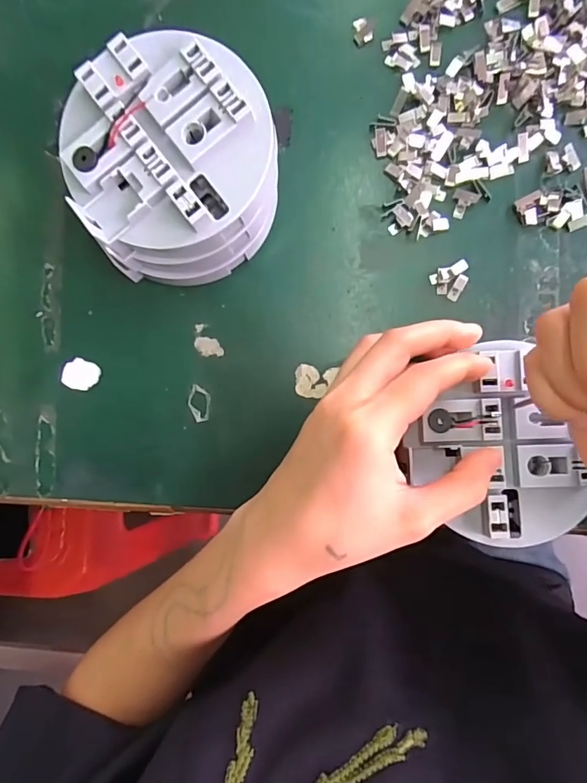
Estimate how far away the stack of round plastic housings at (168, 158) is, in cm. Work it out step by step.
Opposite edges: (168, 30), (168, 284)
Actual size ≈ 13.2 cm
Apparent size = 284 - 30 = 254 px
Focal length ≈ 470 px
Depth = focal length × actual size / apparent size = 470 × 13.2 / 254 = 24.4 cm
